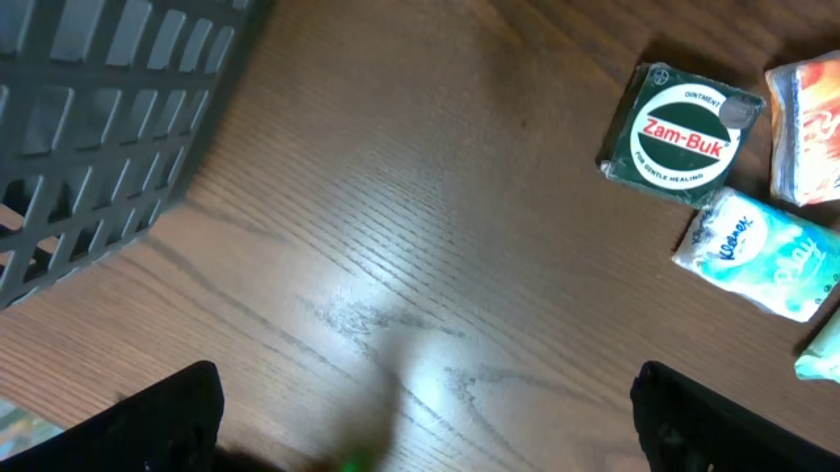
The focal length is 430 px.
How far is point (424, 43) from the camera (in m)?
0.257
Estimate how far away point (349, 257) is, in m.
0.300
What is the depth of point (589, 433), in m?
0.310
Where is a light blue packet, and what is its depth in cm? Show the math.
Location: (759, 251)
Endpoints: (743, 295), (783, 213)
Apparent size = √((783 - 743)² + (295 - 213)²) = 91 px
Actual size ≈ 4.9 cm
Depth = focal length · actual size / apparent size = 430 · 4.9 / 91 = 23.2 cm
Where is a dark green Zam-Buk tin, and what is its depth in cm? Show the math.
Location: (687, 117)
Endpoints: (616, 114), (737, 154)
Apparent size = √((737 - 616)² + (154 - 114)²) = 127 px
Actual size ≈ 6.6 cm
Depth = focal length · actual size / apparent size = 430 · 6.6 / 127 = 22.3 cm
